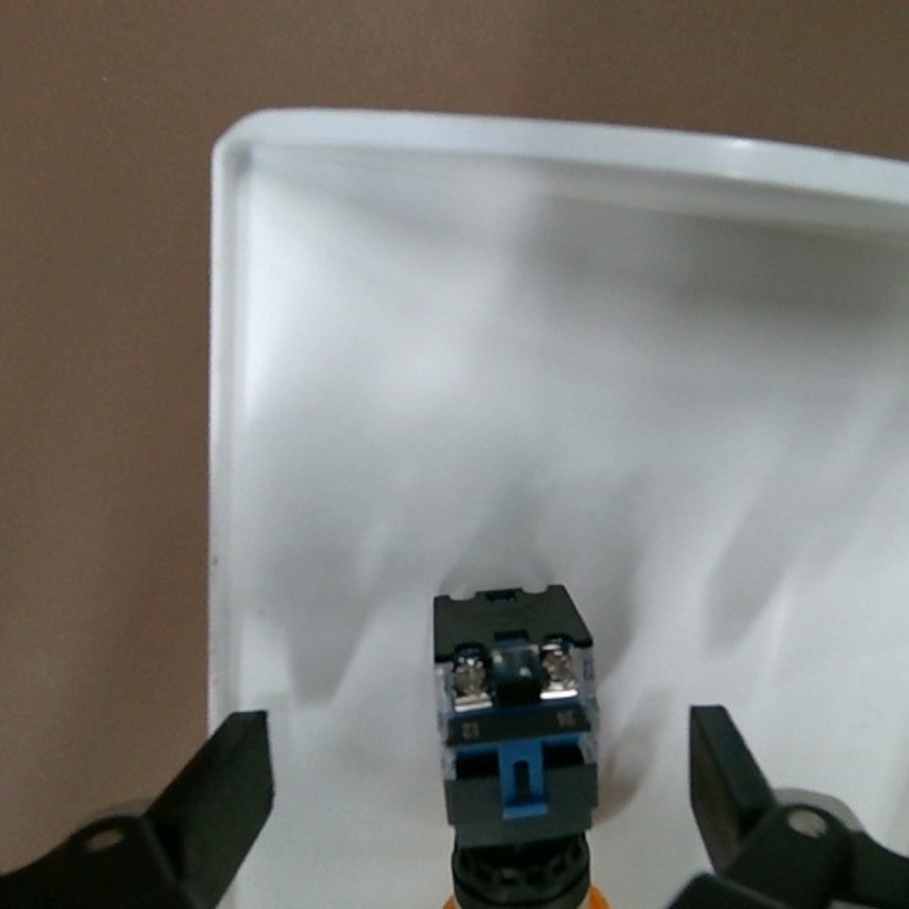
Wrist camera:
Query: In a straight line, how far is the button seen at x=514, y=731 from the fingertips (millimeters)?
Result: 28 millimeters.
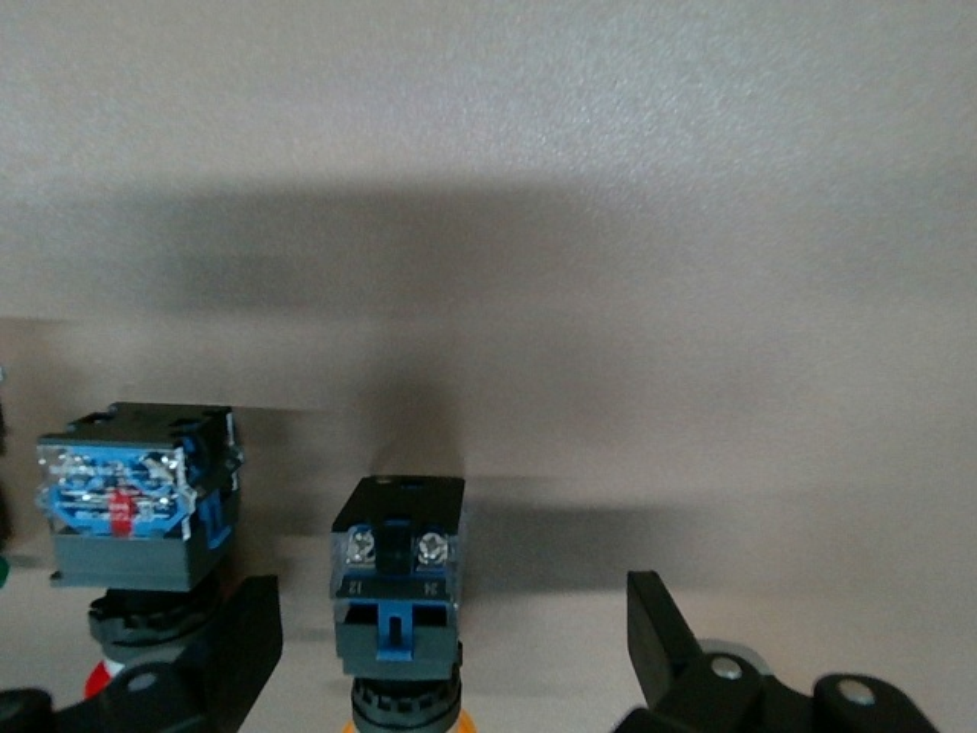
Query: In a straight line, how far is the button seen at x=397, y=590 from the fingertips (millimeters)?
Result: 29 millimeters.
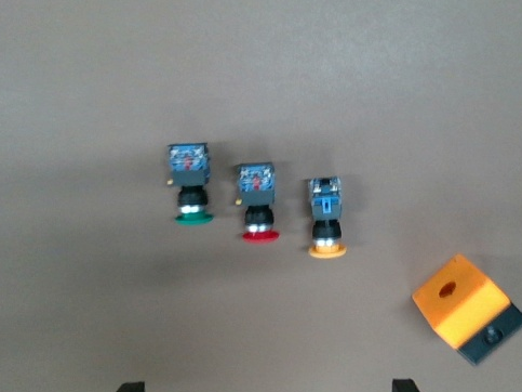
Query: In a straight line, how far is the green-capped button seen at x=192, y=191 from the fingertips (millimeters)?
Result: 277 millimeters.
